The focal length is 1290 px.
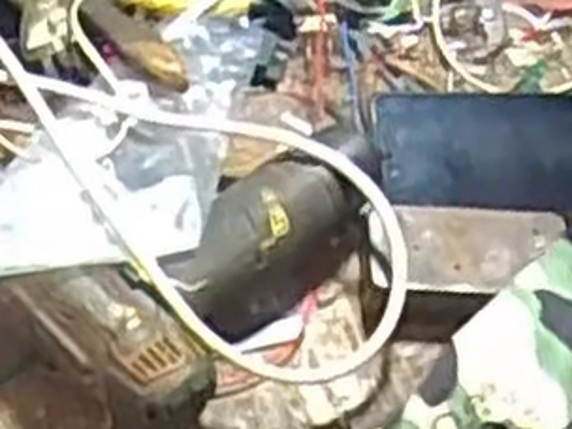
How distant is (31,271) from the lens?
59.1 cm

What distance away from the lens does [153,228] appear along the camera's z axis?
62.0 centimetres

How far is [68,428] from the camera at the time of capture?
0.620 meters

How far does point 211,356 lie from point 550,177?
0.231 meters

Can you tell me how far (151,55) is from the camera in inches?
27.19

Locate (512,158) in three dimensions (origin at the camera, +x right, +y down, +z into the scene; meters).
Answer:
(0.124, -0.031, 0.718)

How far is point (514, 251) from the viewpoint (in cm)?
66.4

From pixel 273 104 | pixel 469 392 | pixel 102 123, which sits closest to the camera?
pixel 469 392

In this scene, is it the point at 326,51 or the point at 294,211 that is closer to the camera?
the point at 294,211

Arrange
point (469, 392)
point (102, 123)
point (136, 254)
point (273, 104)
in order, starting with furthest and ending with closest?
point (273, 104) > point (102, 123) > point (136, 254) > point (469, 392)

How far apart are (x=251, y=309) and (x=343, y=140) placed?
99 mm

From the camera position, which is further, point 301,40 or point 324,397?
point 301,40

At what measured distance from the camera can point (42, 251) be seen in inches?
23.39

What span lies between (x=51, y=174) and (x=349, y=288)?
0.548ft

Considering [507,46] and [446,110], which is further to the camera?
[507,46]

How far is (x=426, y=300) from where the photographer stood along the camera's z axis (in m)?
0.655

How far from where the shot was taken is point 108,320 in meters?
0.595

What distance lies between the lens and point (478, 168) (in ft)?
2.339

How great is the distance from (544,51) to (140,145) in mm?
266

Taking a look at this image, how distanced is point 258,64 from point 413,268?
15.9cm

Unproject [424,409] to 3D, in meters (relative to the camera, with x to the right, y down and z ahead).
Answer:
(0.051, 0.072, 0.486)

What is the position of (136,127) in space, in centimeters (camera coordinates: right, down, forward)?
(-7.8, -4.6, 67.0)

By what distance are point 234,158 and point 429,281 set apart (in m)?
0.126
